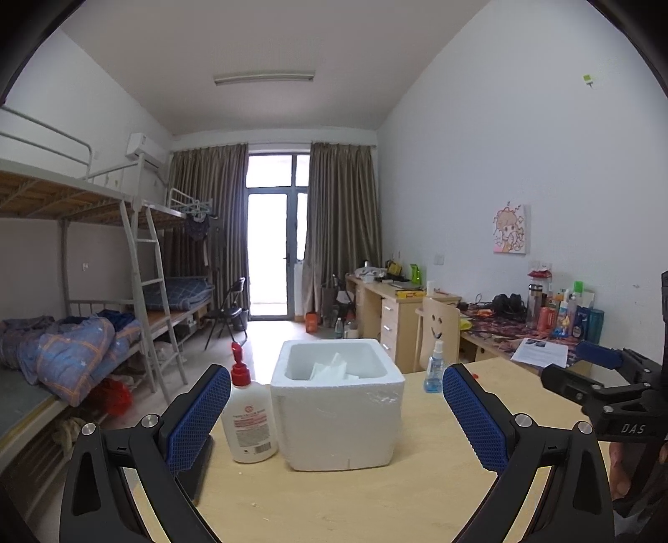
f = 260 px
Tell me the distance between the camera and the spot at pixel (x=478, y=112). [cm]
136.4

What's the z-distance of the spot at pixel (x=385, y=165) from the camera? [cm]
342.0

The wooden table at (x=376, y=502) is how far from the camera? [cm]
26.1

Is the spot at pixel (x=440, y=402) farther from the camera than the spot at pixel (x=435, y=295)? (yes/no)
no

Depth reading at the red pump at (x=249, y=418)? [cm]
31.8

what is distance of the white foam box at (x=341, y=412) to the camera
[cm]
30.7

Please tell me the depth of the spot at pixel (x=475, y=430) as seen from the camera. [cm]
7.3

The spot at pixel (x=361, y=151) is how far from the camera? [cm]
362.5

